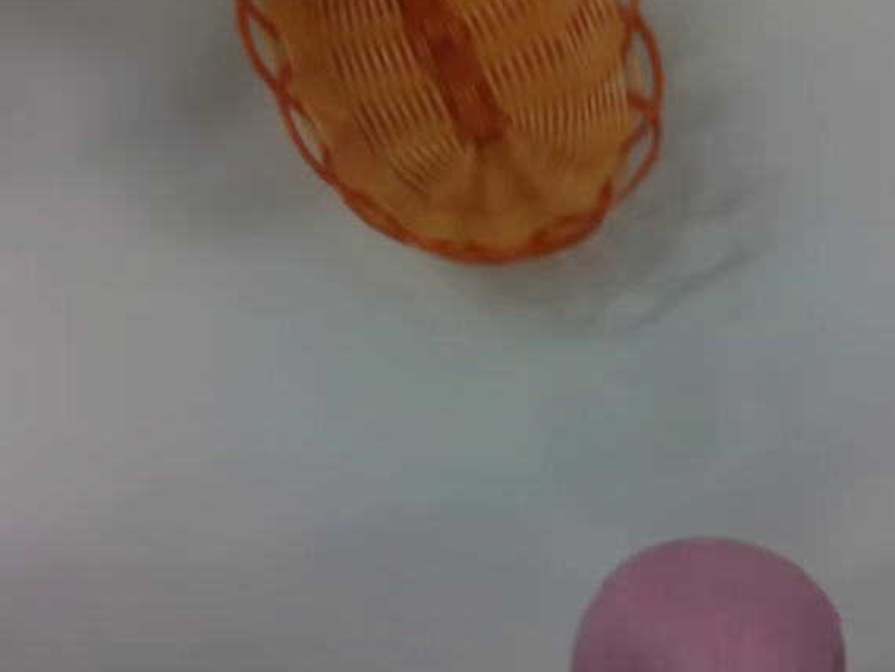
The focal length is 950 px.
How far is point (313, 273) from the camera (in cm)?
32.4
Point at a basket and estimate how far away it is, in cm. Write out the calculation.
Location: (451, 63)
Edge pixels: (273, 91), (661, 91)
Apparent span = 661 - 273 = 388 px
Real span ≈ 13.5 cm
Distance = focal length × real span / apparent span = 950 × 13.5 / 388 = 33.1 cm
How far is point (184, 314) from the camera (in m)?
0.320
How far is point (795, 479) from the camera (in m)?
0.307
